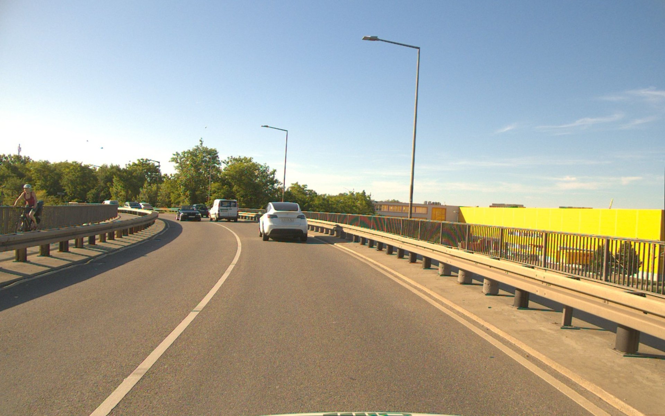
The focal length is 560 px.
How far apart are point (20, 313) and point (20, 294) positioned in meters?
1.68

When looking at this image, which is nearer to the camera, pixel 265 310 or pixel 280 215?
pixel 265 310

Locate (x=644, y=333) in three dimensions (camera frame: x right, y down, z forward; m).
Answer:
(3.08, 1.24, 5.63)

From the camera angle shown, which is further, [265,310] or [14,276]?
[14,276]

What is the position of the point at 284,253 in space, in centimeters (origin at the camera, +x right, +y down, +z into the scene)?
(-170, 148, 1792)

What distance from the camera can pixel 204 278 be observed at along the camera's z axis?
1160 centimetres

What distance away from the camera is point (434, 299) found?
9.51 m

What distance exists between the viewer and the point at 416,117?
2558cm

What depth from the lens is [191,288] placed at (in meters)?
10.2

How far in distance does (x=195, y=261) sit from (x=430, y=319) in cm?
872

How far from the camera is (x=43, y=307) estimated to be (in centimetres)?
819

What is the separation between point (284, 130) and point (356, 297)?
46.2m

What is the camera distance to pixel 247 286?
10.6 m

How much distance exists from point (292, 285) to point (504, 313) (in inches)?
171

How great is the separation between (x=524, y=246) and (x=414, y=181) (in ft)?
37.1

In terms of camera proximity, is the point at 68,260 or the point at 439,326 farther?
the point at 68,260

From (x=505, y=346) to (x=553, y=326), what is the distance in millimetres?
1037

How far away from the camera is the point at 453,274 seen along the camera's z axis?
12.2 m

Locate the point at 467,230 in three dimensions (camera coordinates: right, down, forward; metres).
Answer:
(4.28, 0.80, 18.50)

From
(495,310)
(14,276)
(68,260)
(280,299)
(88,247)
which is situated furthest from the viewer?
(88,247)

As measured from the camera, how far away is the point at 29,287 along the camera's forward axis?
33.1 ft

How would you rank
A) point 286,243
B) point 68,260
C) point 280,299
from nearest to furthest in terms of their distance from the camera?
1. point 280,299
2. point 68,260
3. point 286,243

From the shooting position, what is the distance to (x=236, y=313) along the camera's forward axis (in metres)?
7.89
